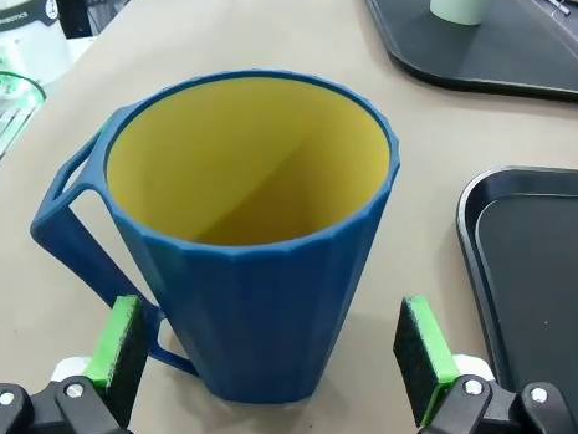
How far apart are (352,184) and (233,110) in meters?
0.047

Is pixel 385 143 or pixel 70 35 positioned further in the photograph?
pixel 70 35

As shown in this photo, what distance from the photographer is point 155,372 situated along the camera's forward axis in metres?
0.191

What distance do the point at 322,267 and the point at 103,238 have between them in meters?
0.184

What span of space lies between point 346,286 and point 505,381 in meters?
0.114

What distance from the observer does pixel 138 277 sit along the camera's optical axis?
0.751 ft

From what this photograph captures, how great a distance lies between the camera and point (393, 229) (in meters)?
0.253

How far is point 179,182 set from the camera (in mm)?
153

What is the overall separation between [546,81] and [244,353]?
1.313 ft

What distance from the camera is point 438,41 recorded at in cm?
42.3

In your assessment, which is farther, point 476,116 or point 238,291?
point 476,116

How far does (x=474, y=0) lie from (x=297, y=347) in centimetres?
46.5

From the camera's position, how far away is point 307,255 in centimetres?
9.6

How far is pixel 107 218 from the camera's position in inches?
10.14

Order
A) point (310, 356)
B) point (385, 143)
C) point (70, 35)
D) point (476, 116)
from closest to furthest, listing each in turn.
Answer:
point (385, 143)
point (310, 356)
point (476, 116)
point (70, 35)

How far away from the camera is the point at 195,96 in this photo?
140mm

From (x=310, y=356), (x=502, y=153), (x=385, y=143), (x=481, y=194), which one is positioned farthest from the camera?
(x=502, y=153)

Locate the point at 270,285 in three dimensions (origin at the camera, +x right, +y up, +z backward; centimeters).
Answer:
(-0.4, -1.5, -10.1)

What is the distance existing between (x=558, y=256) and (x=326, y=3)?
40.5 cm

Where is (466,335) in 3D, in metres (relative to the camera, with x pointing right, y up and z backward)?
(0.088, -0.058, -0.205)

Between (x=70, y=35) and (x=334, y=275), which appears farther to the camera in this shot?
(x=70, y=35)

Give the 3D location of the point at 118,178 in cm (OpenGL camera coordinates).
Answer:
(-4.7, 1.0, -11.9)

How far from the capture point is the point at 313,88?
0.460 ft
